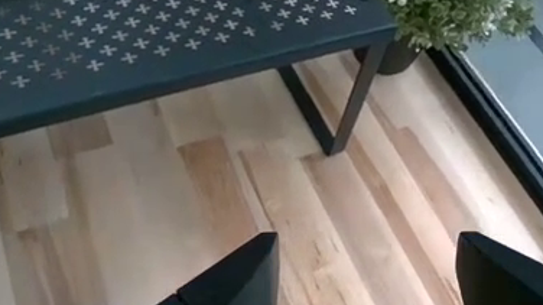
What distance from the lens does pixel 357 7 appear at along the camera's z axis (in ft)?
0.92

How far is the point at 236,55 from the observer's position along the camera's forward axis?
0.825 ft

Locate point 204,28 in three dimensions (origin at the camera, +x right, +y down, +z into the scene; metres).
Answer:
(-0.035, -0.066, 0.259)

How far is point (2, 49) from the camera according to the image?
0.24 meters

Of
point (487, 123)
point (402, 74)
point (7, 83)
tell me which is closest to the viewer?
point (7, 83)

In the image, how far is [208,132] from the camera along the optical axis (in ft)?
1.34

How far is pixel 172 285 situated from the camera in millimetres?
336

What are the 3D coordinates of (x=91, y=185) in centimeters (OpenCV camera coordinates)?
(-13.4, 2.6, 37.2)

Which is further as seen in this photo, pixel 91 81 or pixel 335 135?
pixel 335 135

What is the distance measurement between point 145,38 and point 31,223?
0.596 feet

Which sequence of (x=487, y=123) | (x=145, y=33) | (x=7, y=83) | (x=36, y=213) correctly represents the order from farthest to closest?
(x=487, y=123) → (x=36, y=213) → (x=145, y=33) → (x=7, y=83)

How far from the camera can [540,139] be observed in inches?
60.75

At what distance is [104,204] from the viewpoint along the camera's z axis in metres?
0.36

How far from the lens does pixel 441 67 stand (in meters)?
0.47

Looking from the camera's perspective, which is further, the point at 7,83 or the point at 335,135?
the point at 335,135

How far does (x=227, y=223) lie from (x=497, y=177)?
24.8cm

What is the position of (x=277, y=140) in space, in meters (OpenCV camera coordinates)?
(0.007, -0.010, 0.409)

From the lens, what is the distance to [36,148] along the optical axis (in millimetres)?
385

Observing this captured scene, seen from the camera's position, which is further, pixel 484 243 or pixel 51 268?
pixel 51 268

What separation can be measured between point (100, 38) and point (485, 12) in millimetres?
252

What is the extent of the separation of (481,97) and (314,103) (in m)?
0.17

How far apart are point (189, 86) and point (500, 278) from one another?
0.642ft

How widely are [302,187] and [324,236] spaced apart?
0.150ft
